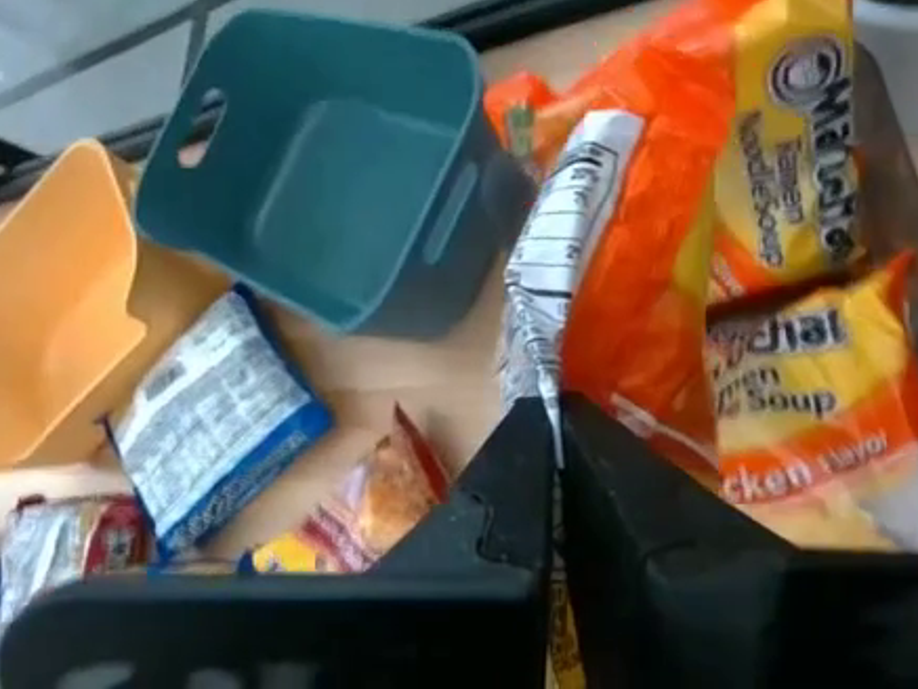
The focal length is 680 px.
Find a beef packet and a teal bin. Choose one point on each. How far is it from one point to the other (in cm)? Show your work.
Beef packet: at (223, 419), depth ≈ 36.8 cm
Teal bin: at (353, 194), depth ≈ 41.1 cm
Offset across the image ≈ 14.3 cm
Depth offset = 41.1 − 36.8 = 4.3 cm
Distance = √(offset across the image² + depth offset²) = √(14.3² + 4.3²) = 14.9 cm
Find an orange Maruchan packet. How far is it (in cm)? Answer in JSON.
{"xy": [826, 406], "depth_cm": 21.9}
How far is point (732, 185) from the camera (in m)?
0.24
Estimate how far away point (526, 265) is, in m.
0.11
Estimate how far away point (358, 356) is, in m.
0.38
